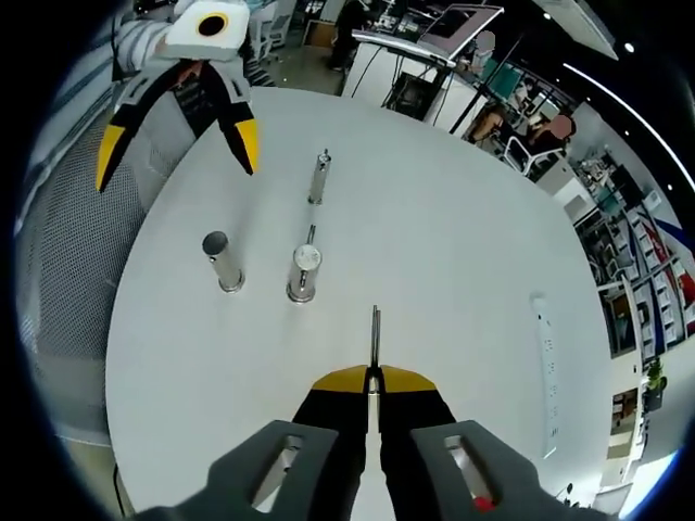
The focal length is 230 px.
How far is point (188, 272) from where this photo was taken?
172mm

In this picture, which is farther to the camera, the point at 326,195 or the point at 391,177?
the point at 391,177

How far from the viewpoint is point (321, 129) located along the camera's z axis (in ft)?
1.088

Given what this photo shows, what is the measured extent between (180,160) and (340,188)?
25.2 cm

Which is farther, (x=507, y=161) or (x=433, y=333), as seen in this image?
(x=507, y=161)

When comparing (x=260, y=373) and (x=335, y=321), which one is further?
(x=335, y=321)

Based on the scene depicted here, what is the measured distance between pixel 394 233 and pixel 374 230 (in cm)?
2.6

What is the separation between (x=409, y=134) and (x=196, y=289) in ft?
1.503

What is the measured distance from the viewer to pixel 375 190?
0.968 ft

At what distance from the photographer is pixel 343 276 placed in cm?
22.4

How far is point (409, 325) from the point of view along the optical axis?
22.2 centimetres

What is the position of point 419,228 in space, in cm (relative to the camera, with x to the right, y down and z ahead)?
(7.4, -4.8, 28.9)

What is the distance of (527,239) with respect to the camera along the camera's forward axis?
0.390 metres

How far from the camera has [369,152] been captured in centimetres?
33.6

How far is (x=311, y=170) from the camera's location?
277 millimetres

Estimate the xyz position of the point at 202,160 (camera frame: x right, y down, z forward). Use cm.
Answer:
(-21.8, -14.5, 23.4)

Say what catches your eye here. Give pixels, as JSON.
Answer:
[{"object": "cotter pin", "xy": [375, 335]}]

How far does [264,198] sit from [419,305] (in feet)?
0.684
